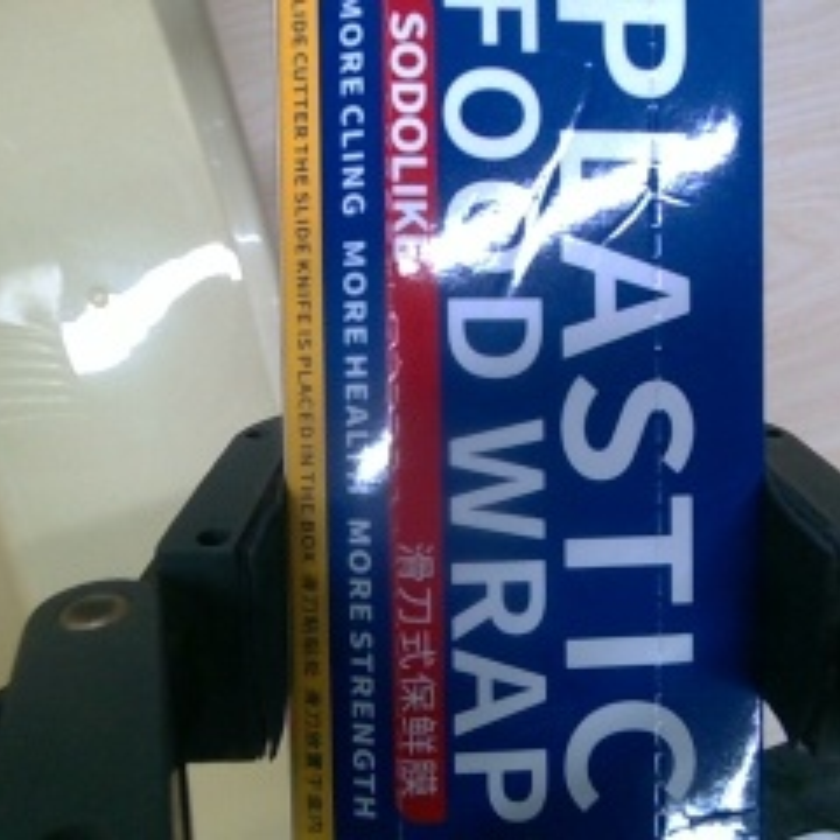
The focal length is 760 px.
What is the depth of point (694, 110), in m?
0.081
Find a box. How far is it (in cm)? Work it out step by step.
Pixel: (523, 183)
Edges: (287, 421), (760, 414)
Size in pixels = sqrt((760 - 287)^2 + (421 - 414)^2) = 473 px
True size: about 5.1 cm
Depth = focal length * true size / size in pixels = 760 * 5.1 / 473 = 8.2 cm
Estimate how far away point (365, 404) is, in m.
0.081
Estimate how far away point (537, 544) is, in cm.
8.1
